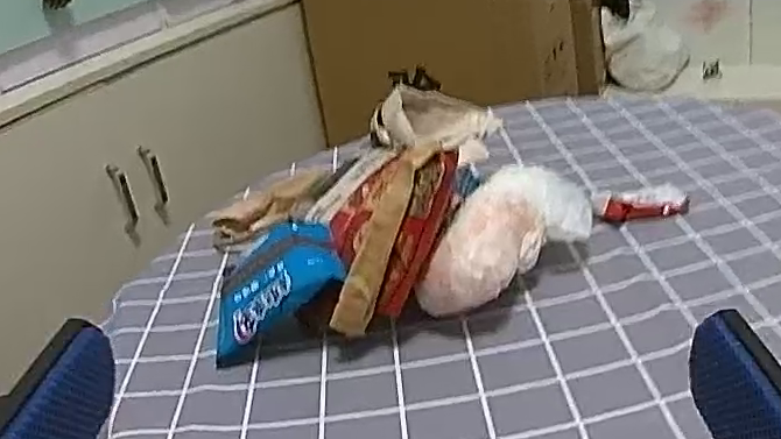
The span of the blue snack packet @ (292, 264) along its longest direction is 0.08 m.
Judging by eye, the blue snack packet @ (292, 264) is 0.38 m from the camera.
